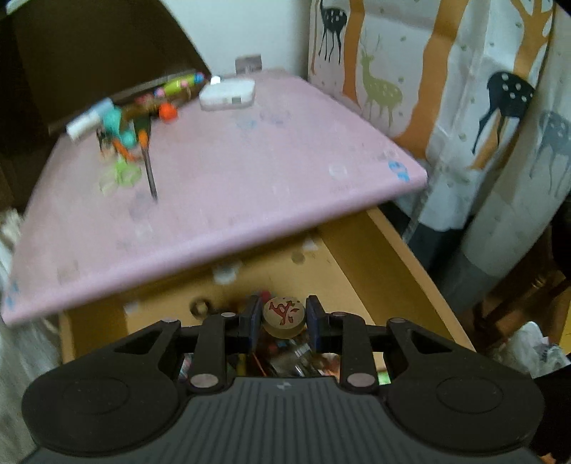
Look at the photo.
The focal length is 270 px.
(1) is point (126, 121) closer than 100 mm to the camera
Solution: No
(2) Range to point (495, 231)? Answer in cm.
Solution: Around 27.0 cm
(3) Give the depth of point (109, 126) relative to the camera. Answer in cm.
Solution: Around 29.0 cm
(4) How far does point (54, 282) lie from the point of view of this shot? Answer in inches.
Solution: Around 6.7 in
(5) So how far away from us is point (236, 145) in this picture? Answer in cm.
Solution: Around 27.9 cm
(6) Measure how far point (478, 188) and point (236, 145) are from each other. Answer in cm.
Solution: Around 31.3 cm
